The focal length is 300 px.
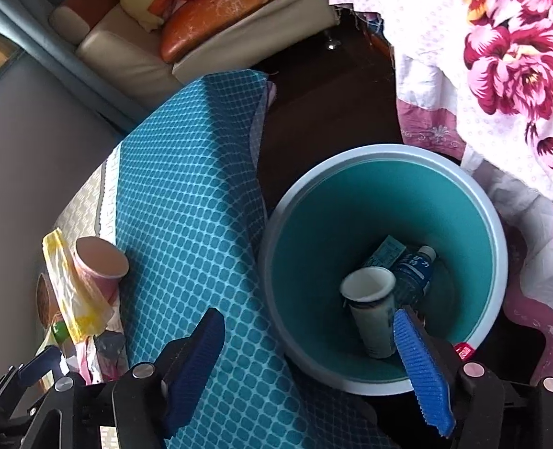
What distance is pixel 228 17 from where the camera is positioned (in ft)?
2.661

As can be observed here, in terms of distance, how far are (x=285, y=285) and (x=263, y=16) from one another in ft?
3.080

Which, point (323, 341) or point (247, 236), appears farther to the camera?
point (323, 341)

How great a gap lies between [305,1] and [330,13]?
11.6 cm

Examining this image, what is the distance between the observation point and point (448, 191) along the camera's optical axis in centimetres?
25.4

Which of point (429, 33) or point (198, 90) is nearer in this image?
point (429, 33)

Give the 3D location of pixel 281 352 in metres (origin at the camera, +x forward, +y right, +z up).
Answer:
(0.204, 0.002, -0.095)

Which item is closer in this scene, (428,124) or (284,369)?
(284,369)

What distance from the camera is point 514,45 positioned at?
0.475 feet

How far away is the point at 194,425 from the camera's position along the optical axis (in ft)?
0.674

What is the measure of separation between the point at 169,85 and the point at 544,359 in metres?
1.329

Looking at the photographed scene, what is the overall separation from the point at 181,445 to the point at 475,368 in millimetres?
259

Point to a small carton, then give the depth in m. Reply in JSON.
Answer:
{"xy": [381, 252], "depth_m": 0.427}

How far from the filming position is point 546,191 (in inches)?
6.92

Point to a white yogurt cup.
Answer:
(370, 306)

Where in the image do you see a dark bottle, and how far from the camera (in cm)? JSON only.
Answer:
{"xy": [415, 271], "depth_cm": 37.1}

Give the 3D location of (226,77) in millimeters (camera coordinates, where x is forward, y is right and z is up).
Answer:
(436, -87, 240)

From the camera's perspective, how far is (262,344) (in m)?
0.204

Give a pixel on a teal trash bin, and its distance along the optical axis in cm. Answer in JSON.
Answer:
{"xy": [463, 221], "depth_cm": 25.9}

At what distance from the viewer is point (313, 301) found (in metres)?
0.350

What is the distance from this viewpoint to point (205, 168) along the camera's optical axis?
0.303 m
